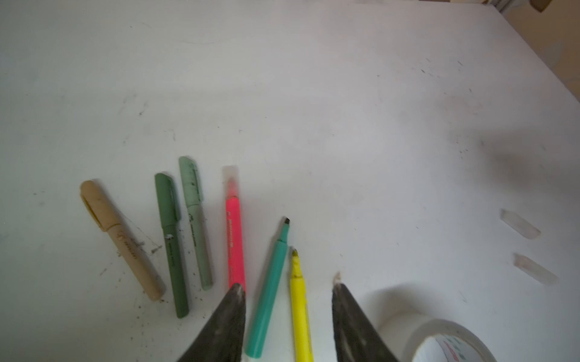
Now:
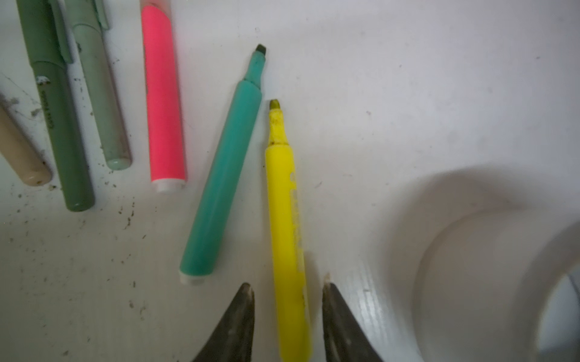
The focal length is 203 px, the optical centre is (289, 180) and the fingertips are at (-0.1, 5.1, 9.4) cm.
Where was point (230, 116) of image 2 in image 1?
[273, 260]
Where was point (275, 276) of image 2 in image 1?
[297, 358]
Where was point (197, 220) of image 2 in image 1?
[254, 324]
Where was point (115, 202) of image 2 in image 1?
[201, 310]
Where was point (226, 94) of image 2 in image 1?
[267, 243]
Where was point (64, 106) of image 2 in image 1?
[177, 250]
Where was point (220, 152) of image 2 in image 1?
[268, 282]
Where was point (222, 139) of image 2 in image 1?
[268, 273]
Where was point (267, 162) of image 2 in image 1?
[292, 288]
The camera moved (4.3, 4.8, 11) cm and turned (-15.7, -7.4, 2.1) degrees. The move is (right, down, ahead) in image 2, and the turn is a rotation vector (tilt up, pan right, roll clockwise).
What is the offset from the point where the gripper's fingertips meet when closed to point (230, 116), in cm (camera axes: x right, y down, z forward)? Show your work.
Match in image 1: (273, 260)
Lens distortion: small, but non-square pixels can throw off triangulation
Estimated depth ≈ 10.6 cm
Right of the camera ≈ -3.1 cm
Down from the camera ≈ -3.1 cm
Offset = (right, down, depth) - fingertips = (-3.1, -3.1, 10.6) - (-0.1, 5.1, 9.4) = (-3.0, -8.2, 1.2) cm
Between the fingers? no
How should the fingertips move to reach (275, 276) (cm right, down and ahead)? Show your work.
Match in image 1: (297, 358)
Lens distortion: small
Without the rotation = (297, 358) rotated by (15.7, 7.4, -2.1) degrees = (325, 278)
Shift in x = 325 - 275 = 50 px
Pixels from centre = 325 - 289 = 36 px
Depth = (focal length × move right - pixels from centre × move ahead) / shift = (203 × 4.3 - 36 × 11) / 50 = (872.9 - 396) / 50 = 476.9 / 50 = 9.5 cm
Right of the camera ≈ -0.7 cm
Down from the camera ≈ 4.2 cm
Offset = (right, down, depth) - fingertips = (-0.7, 4.2, 9.5) - (-0.1, 5.1, 9.4) = (-0.6, -0.9, 0.1) cm
Between the fingers? maybe
